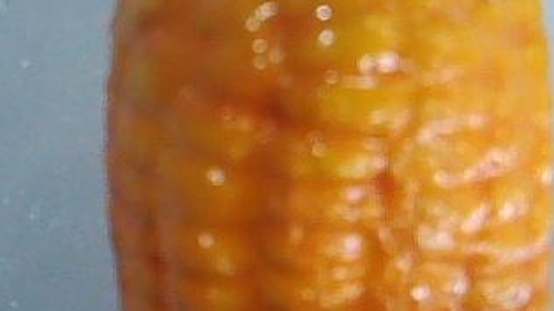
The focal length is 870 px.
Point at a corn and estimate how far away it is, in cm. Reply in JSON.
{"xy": [330, 149], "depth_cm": 7.5}
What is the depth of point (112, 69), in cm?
8.4
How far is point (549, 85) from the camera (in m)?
0.086
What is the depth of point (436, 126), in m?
0.076
